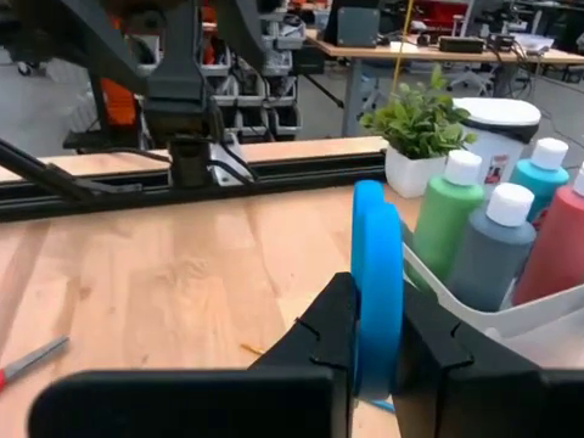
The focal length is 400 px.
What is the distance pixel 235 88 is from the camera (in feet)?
6.83

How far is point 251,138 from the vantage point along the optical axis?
7.203 ft

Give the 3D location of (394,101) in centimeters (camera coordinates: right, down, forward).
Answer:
(14.6, -16.6, 54.5)

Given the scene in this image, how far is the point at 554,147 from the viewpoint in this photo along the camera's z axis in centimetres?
35.1

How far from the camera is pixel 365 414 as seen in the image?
30.3 cm

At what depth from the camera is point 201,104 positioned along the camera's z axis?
49.0 centimetres

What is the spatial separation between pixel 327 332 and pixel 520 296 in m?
0.40

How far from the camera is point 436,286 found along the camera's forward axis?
31.8cm

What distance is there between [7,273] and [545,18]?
6.33m

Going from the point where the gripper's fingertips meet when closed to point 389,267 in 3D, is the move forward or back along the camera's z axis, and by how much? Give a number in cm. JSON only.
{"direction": "back", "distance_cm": 3.3}

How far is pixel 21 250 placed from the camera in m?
0.47

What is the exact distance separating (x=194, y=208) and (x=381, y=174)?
293mm

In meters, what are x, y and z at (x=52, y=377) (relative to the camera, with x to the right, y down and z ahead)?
(-0.190, 0.127, 0.329)

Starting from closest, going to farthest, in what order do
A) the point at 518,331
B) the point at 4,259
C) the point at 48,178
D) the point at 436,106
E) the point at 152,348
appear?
the point at 518,331 < the point at 152,348 < the point at 4,259 < the point at 48,178 < the point at 436,106

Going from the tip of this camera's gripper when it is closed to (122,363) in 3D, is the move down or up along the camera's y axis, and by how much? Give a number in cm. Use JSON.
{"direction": "down", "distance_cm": 10.2}

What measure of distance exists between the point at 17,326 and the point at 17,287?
5.7 centimetres

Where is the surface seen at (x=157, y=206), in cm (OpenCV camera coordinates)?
(-18.0, -1.7, 54.9)

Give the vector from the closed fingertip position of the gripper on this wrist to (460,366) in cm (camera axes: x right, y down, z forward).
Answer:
(0.5, 0.3, -5.2)

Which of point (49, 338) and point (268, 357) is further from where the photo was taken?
point (49, 338)

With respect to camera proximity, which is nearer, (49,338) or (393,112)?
(49,338)

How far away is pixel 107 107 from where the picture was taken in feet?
7.60

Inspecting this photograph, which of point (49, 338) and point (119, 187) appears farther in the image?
point (119, 187)

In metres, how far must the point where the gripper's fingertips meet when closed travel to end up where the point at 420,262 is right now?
0.25

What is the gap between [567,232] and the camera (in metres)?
0.32

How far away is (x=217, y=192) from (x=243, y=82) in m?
1.73

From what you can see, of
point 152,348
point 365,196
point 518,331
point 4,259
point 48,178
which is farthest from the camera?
point 48,178

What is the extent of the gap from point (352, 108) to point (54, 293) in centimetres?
257.4
